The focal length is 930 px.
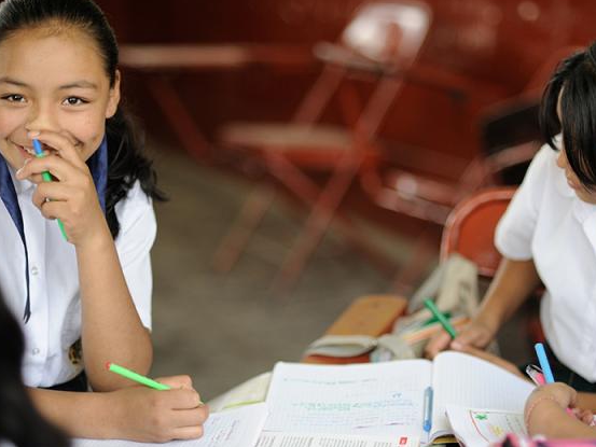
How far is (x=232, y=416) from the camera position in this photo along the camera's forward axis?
4.42ft

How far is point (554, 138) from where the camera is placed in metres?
1.64

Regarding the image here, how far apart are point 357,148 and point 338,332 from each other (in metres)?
1.84

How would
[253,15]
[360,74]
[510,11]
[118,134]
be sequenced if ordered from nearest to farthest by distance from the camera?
[118,134]
[510,11]
[360,74]
[253,15]

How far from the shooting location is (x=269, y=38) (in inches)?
197

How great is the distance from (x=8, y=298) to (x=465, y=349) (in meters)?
1.00

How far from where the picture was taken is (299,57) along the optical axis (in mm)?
3772

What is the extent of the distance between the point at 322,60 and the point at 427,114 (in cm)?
57

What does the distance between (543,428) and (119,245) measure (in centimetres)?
76

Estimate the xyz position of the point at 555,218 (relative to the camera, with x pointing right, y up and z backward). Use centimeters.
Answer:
(48, 1, -172)

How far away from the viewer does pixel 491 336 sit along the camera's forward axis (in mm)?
1768

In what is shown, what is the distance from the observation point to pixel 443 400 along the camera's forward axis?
4.43 feet

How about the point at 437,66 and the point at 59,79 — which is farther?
the point at 437,66

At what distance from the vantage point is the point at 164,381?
1.32 metres

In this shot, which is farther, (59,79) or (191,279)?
(191,279)

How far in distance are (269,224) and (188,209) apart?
54 cm

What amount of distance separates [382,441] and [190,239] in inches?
131

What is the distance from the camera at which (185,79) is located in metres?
5.87

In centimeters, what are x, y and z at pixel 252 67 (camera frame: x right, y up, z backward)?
(-19, 67, -403)

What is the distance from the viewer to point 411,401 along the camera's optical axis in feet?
4.52

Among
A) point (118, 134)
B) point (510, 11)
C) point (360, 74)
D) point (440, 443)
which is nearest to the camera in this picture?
point (440, 443)

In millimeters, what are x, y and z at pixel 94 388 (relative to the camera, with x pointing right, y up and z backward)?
(-314, -255, -1446)

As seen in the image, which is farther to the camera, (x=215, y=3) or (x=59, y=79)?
(x=215, y=3)
